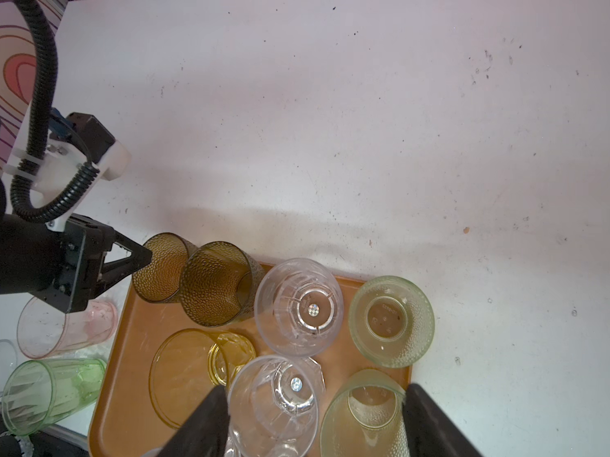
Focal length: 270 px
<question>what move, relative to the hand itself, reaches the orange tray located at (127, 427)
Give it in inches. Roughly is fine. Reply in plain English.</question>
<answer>To get to the orange tray located at (127, 427): 9 in left, 11 in down and 6 in forward.</answer>
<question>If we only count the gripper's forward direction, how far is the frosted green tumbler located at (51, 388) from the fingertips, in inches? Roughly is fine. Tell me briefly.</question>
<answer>6 in in the pointing direction.</answer>
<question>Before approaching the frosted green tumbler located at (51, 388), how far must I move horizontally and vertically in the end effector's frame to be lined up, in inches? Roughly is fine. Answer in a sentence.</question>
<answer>In the gripper's own frame, pointing the fingers straight at the frosted green tumbler located at (51, 388) calls for a shift of 12 in left and 8 in down.</answer>
